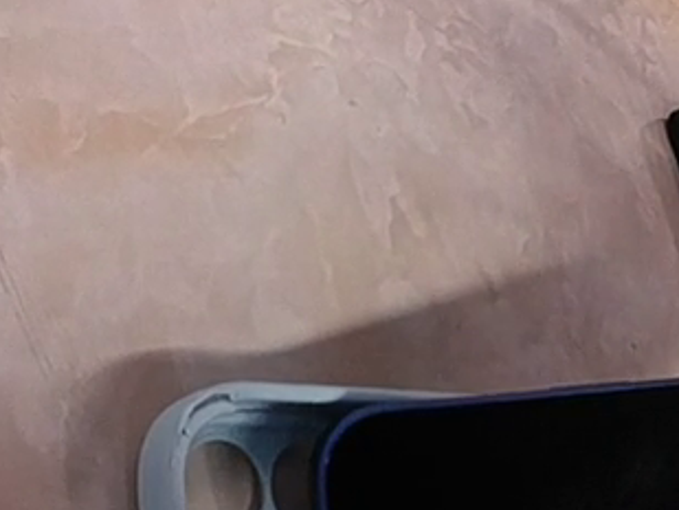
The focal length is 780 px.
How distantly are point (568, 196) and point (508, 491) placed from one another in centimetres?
13.6

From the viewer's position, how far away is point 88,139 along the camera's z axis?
0.129 meters

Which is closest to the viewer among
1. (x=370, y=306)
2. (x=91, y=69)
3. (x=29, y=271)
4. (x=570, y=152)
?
(x=29, y=271)

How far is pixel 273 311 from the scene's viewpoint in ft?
0.470

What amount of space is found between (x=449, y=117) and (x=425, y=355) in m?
0.072

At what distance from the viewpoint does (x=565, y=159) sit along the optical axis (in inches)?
9.79

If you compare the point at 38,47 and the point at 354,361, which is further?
the point at 354,361

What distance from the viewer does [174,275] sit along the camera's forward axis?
13.1 cm

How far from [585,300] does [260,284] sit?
120mm

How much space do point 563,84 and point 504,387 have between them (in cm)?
13.3

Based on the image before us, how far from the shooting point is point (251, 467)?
121 millimetres

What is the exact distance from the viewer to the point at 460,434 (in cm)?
12.6

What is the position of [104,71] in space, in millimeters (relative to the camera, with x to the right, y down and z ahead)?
(-43, -34, 135)

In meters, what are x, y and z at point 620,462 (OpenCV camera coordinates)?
(0.051, 0.038, 0.133)

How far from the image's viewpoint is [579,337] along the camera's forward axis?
215 millimetres

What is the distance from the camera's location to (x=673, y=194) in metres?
0.314

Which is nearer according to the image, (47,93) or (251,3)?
(47,93)

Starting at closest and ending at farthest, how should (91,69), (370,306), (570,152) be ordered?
(91,69)
(370,306)
(570,152)

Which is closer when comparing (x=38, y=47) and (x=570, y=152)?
(x=38, y=47)

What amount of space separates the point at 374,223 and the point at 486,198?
0.047m

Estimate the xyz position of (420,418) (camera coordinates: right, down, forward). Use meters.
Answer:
(0.013, 0.027, 0.125)

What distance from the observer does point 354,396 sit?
0.420 feet

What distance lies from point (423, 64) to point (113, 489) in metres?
0.141
